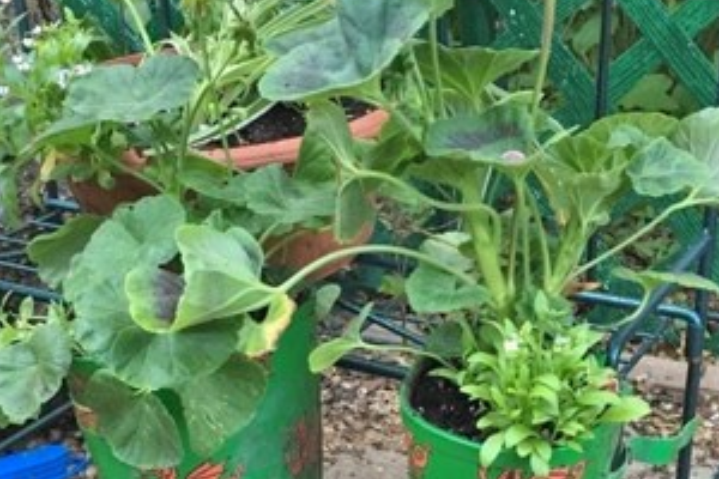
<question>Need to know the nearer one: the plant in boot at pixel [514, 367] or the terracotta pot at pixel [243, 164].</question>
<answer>The nearer one is the plant in boot.</answer>
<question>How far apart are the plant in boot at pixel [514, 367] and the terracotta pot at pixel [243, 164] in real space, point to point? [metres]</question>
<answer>Estimated: 0.305 metres.</answer>
